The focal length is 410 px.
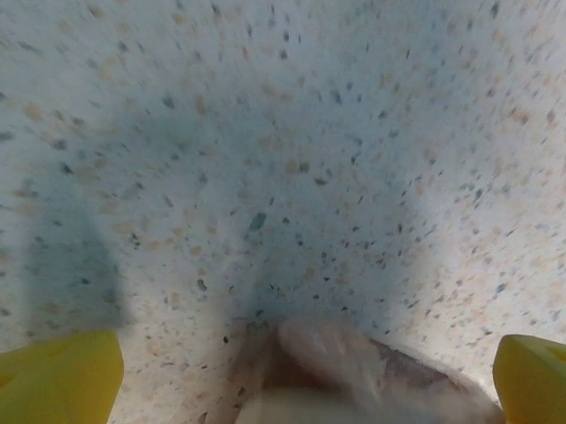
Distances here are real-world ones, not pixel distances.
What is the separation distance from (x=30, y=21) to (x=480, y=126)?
0.423ft

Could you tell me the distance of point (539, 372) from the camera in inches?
2.95

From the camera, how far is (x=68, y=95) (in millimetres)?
94

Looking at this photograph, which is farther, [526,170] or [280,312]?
[526,170]

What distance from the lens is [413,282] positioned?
130mm

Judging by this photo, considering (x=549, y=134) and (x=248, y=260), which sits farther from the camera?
(x=549, y=134)

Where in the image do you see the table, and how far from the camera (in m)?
(301, 111), 0.112 m

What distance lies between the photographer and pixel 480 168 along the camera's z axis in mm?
134

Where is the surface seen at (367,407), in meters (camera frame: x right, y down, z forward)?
(0.020, 0.047, 0.097)

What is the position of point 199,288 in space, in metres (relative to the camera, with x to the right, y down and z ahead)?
(-0.022, 0.020, 0.108)

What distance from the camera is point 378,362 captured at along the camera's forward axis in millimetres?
111

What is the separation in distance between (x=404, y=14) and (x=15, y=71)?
103mm

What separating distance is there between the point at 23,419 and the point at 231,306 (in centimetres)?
5.4

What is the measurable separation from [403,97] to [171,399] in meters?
0.108

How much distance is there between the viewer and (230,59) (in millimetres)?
104

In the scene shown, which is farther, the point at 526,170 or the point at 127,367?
the point at 526,170

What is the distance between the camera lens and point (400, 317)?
130mm

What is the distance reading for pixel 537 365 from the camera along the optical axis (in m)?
0.075
